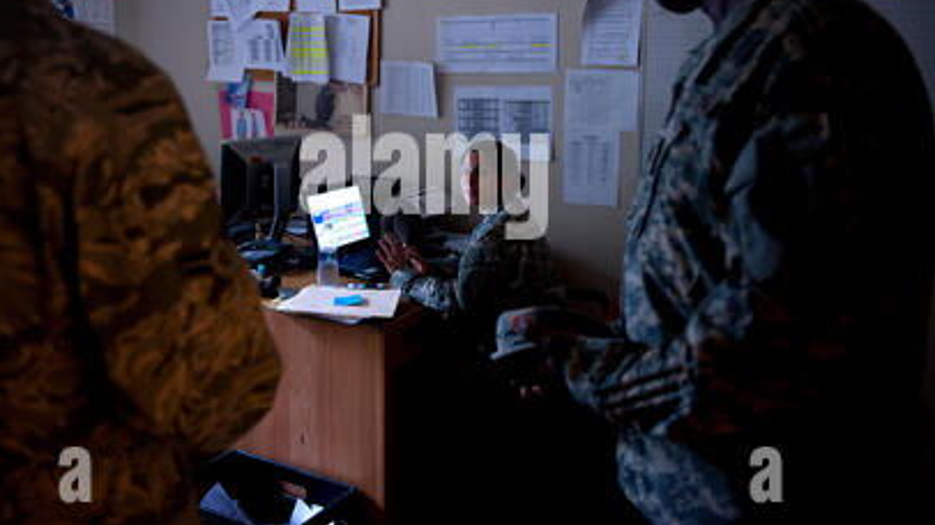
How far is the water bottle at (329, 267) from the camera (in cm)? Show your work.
Edges: (328, 248), (328, 285)
Actual span ≈ 12.4 cm
Span in the image = 285 - 248 = 37 px
Focal length ≈ 740 px
Distance = focal length * actual span / span in the image = 740 * 12.4 / 37 = 248.0 cm
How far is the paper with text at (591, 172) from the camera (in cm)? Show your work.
Edges: (591, 131), (591, 205)
Actual span ≈ 27.4 cm
Span in the image = 205 - 131 = 74 px
Distance = focal length * actual span / span in the image = 740 * 27.4 / 74 = 274.0 cm
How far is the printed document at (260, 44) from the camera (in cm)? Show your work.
Edges: (260, 18), (260, 70)
Actual span ≈ 23.3 cm
Span in the image = 70 - 18 = 52 px
Distance = focal length * actual span / span in the image = 740 * 23.3 / 52 = 331.6 cm
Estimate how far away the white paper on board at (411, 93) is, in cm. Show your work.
Edges: (378, 90), (436, 90)
Actual span ≈ 23.8 cm
Span in the image = 436 - 378 = 58 px
Distance = focal length * actual span / span in the image = 740 * 23.8 / 58 = 303.7 cm
